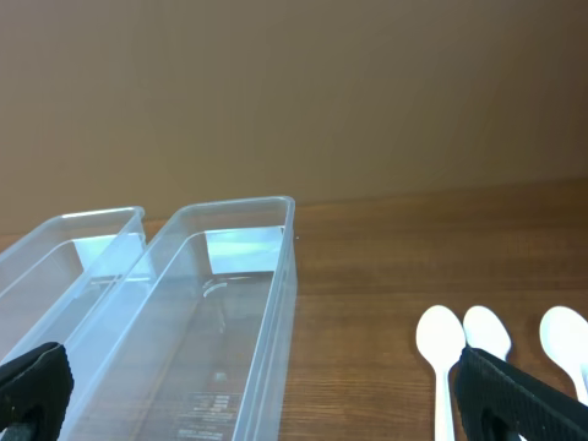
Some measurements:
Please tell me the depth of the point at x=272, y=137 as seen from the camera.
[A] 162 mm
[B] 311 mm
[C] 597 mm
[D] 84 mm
C
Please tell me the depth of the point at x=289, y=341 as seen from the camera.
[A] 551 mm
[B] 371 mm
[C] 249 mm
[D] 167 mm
B
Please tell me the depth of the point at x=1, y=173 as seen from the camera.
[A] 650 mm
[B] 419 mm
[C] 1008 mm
A
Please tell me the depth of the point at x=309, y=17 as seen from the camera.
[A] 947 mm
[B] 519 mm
B
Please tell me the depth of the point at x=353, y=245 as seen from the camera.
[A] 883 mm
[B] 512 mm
B
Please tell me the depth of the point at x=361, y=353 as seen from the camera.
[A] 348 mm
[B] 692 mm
A
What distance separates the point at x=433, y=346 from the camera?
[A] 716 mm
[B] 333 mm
B
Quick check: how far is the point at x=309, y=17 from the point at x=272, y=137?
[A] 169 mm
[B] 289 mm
A
